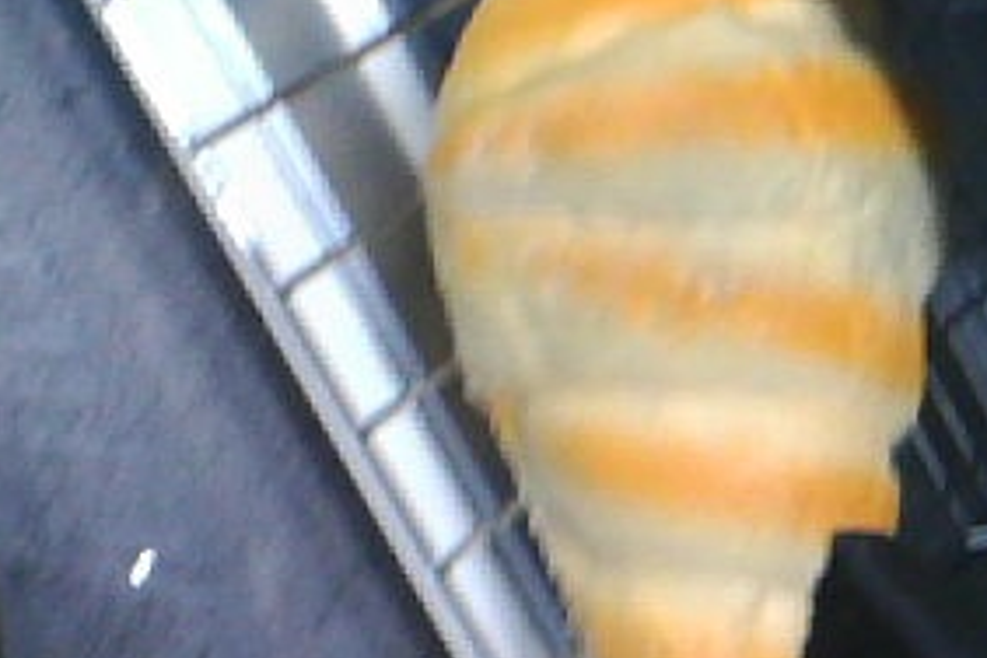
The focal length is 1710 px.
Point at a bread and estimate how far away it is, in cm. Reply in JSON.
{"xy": [677, 187], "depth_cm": 22.3}
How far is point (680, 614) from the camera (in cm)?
23.0
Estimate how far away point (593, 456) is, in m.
0.23
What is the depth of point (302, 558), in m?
0.31
